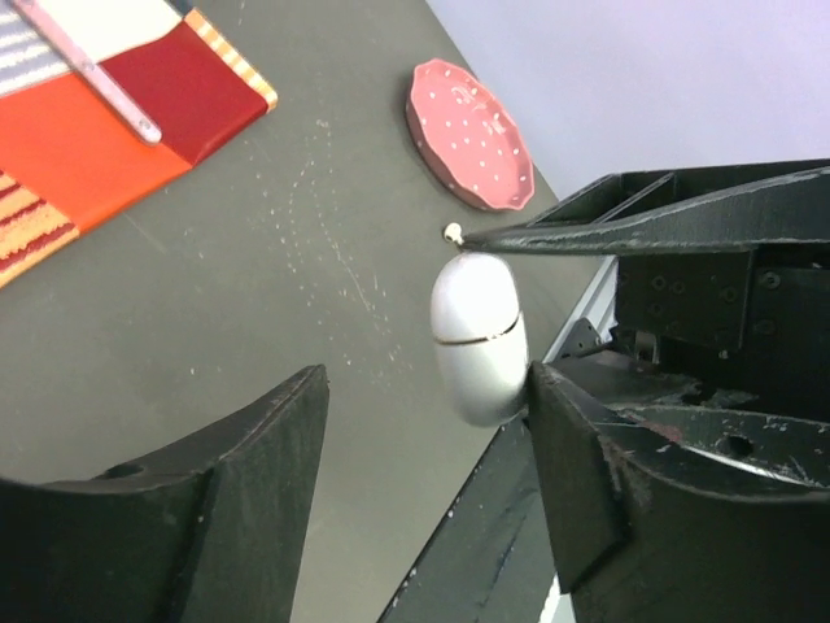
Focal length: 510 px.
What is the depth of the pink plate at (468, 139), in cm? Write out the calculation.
Physical size ≈ 19.0 cm
Opposite edges: (419, 66), (514, 209)
Apparent size = √((514 − 419)² + (209 − 66)²) = 172 px
Distance from the camera = focal length × physical size ÷ apparent size = 510 × 19.0 ÷ 172 = 56.3 cm
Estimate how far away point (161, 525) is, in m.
0.06
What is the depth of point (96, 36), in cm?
32.9
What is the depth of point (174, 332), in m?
0.30
